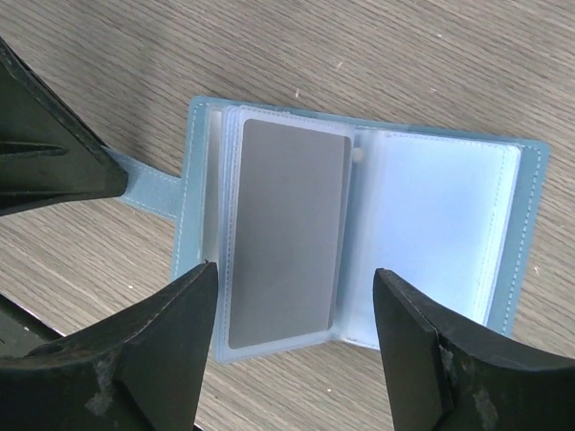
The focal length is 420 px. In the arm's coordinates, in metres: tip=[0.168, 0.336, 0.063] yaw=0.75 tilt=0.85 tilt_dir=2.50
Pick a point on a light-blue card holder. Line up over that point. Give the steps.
Light-blue card holder: at (316, 198)
Where the gripper would land: (300, 271)
Gap right in the picture ~ 0.005 m
Gap up in the picture ~ 0.029 m
Picture right, in the arm's axes = (cos(yaw), sin(yaw)) = (cos(0.75), sin(0.75)) = (0.732, 0.682)
Picture up, in the arm's axes = (-sin(yaw), cos(yaw)) = (-0.682, 0.732)
Move = gap right * picture right + gap up * picture up = 0.005 * (0.732, 0.682) + 0.029 * (-0.682, 0.732) = (-0.016, 0.025) m
New position = tip + move = (0.168, 0.336) + (-0.016, 0.025) = (0.152, 0.361) m
Distance to move = sqrt((-0.016)**2 + 0.025**2) = 0.030 m
Already lined up (within 0.02 m)? 0.030 >= 0.02, so no
